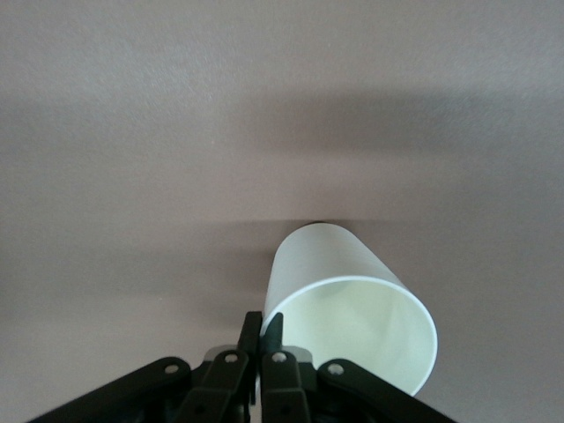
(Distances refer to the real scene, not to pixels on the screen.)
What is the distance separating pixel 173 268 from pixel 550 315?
0.258 m

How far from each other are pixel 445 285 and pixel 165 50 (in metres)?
0.221

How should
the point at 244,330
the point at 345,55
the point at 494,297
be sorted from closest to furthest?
the point at 244,330 → the point at 345,55 → the point at 494,297

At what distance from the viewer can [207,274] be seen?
8.79 inches

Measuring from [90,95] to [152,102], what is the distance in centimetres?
3.5

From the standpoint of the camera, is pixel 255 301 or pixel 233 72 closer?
pixel 233 72

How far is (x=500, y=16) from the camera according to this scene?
0.575ft

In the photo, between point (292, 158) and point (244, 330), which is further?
point (292, 158)

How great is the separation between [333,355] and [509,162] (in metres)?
0.152

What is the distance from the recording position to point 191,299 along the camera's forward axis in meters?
0.230

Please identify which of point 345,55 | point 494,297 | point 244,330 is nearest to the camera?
point 244,330

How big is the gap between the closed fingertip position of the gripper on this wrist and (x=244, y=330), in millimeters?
27

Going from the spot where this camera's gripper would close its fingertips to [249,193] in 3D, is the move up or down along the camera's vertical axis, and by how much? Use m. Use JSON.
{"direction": "up", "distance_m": 0.075}

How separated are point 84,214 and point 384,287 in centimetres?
18.7

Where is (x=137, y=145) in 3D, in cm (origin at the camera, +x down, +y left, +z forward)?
(-4.0, 8.5, 19.7)

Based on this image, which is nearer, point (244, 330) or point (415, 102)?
point (244, 330)

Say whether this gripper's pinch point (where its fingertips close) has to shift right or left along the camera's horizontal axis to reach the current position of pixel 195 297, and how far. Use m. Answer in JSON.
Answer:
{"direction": "left", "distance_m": 0.050}

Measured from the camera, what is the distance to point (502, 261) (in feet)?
0.721

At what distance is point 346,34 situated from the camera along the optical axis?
17.8 centimetres

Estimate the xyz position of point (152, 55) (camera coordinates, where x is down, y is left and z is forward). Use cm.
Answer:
(-8.6, 7.1, 18.2)

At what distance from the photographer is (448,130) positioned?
194mm

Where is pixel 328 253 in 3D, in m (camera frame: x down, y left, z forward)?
(0.017, -0.020, 0.157)

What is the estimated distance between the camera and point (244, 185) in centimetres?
20.4

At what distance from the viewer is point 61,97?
0.619 ft

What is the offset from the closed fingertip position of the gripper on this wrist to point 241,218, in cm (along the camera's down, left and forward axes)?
(-6.0, 1.7, 4.7)

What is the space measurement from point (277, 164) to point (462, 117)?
0.354 feet

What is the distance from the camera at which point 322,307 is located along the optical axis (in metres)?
0.218
